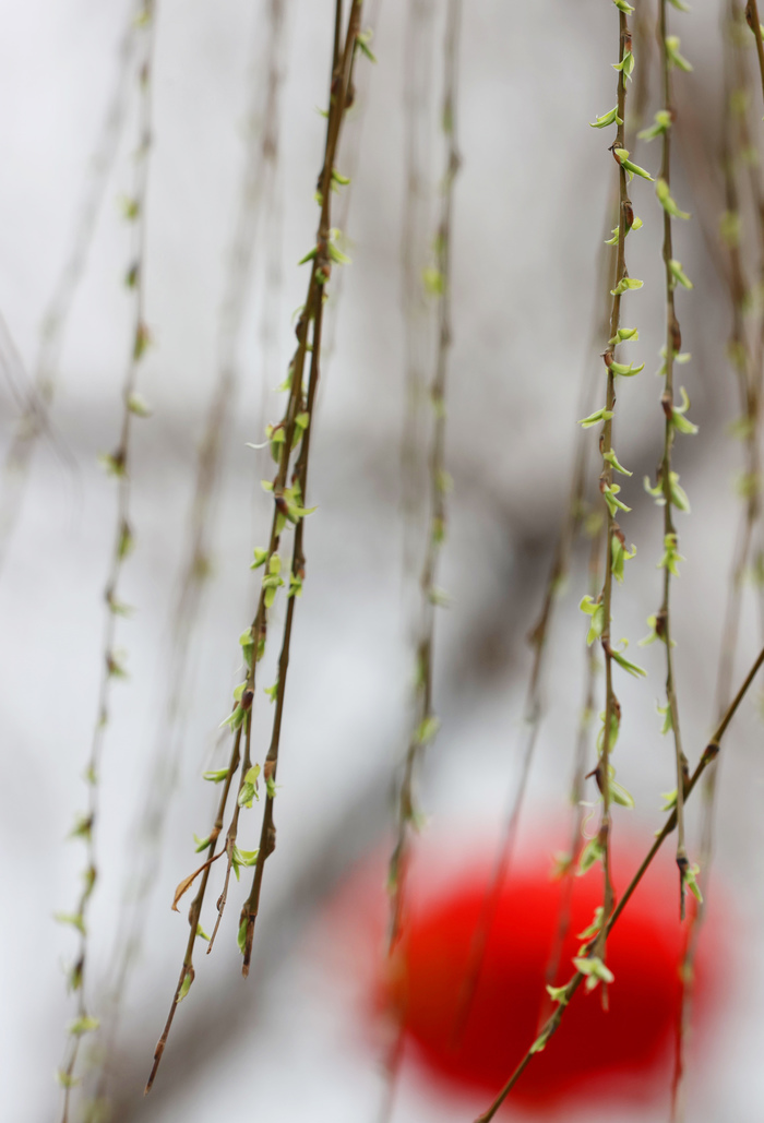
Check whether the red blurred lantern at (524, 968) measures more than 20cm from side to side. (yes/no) Yes
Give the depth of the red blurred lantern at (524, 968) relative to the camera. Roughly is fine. 1.46m
